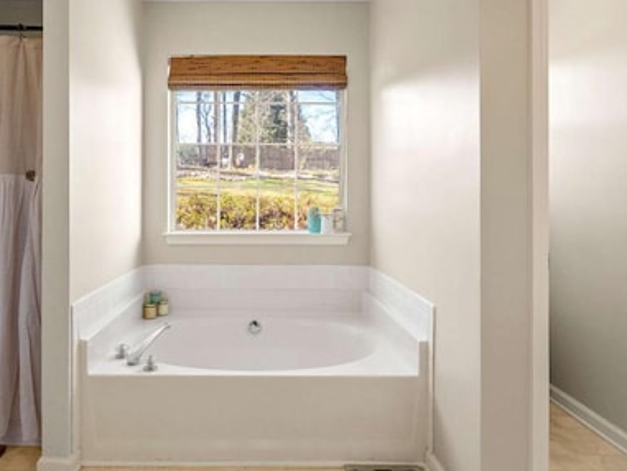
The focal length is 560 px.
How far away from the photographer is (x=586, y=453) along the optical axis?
2797 mm

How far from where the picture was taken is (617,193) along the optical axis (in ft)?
9.44

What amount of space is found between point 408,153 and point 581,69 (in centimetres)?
112

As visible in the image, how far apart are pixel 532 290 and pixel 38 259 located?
2.02 metres

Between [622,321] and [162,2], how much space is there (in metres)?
3.16

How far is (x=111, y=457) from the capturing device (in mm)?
2417

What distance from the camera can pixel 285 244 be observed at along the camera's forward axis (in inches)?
145

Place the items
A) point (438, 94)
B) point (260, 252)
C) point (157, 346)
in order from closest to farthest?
point (438, 94) < point (157, 346) < point (260, 252)

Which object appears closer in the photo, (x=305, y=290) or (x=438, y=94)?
(x=438, y=94)

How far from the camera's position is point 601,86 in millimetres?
2956

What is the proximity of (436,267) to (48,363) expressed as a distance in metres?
1.67

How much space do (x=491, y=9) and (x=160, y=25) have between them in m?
2.33

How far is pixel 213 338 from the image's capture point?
3404 millimetres

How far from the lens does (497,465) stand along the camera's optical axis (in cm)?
198

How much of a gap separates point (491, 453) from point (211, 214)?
232 centimetres

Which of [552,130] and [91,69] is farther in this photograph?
[552,130]

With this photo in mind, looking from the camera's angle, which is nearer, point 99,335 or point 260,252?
point 99,335

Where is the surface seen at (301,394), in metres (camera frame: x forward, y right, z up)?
(2.50, -0.06, -0.69)

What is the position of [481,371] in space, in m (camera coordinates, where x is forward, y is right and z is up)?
(1.97, 0.55, -0.45)

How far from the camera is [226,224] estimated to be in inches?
147

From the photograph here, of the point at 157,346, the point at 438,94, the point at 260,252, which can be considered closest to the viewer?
the point at 438,94

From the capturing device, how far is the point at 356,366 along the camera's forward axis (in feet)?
8.63

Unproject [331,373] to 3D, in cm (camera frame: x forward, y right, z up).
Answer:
(254, 7, -60)
